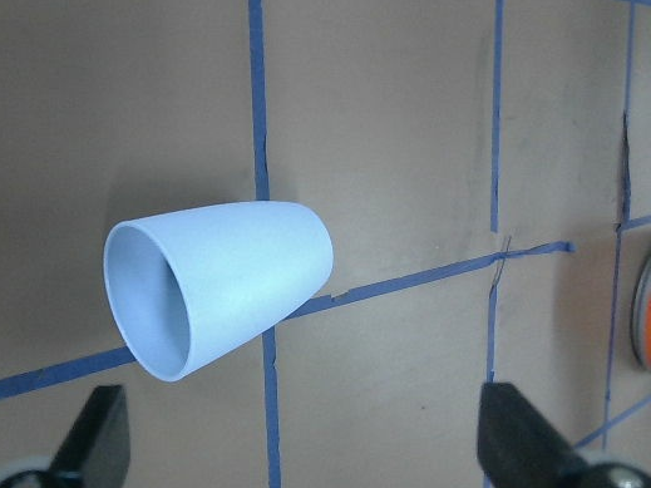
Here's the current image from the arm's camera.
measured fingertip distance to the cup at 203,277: 115 mm.
